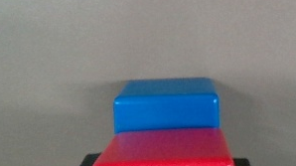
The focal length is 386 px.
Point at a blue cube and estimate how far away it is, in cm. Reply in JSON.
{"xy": [166, 103], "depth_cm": 18.1}
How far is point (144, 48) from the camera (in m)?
0.22
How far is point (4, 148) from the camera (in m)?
0.23
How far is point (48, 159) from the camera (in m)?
0.23
